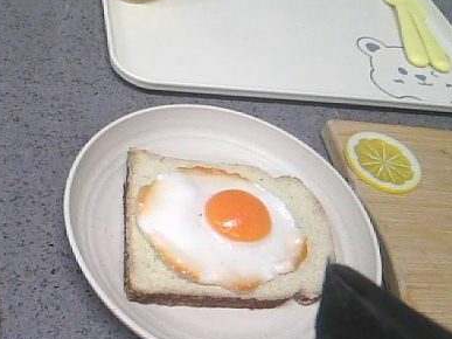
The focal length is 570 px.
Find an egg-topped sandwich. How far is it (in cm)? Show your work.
Location: (221, 234)
Opposite edges: (125, 226), (331, 235)
Size in pixels = sqrt((331 - 125)**2 + (235 - 226)**2) = 206 px
True size ~ 13.4 cm
Depth = focal length * true size / size in pixels = 570 * 13.4 / 206 = 37.1 cm
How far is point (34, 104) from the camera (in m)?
0.416
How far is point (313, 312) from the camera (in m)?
0.346
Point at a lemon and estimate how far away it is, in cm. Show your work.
Location: (380, 158)
Opposite edges: (346, 143), (420, 180)
Size in pixels = sqrt((420 - 346)**2 + (180 - 143)**2) = 83 px
True size ~ 6.0 cm
Depth = focal length * true size / size in pixels = 570 * 6.0 / 83 = 41.2 cm
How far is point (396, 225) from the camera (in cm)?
39.6
